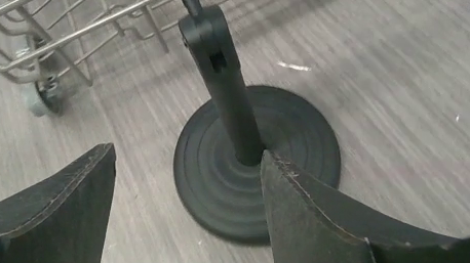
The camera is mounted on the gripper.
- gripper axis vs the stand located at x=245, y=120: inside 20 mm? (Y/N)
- N
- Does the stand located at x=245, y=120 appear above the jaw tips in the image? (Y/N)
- Y
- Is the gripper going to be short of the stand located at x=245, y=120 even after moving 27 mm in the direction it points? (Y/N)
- Y
